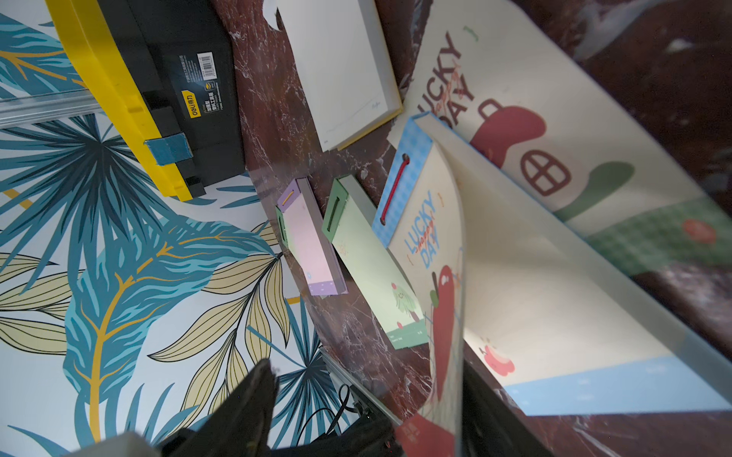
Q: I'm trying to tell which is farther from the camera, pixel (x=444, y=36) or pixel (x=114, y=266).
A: pixel (x=114, y=266)
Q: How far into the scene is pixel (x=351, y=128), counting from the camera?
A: about 7.2 inches
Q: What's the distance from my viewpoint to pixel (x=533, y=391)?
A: about 5.1 inches
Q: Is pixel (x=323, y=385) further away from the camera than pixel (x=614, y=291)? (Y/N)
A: Y
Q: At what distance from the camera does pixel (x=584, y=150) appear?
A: about 3.6 inches
